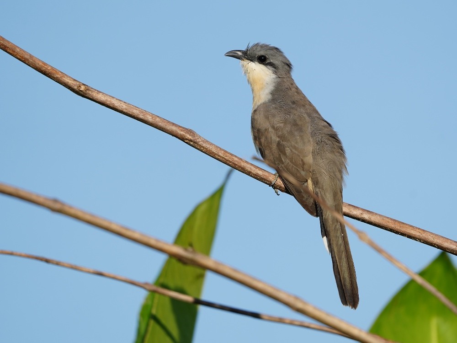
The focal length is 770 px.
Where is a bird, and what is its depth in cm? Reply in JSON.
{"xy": [300, 151], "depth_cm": 75.9}
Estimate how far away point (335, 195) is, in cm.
71.6
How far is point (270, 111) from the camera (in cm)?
81.3
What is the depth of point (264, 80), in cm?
87.9
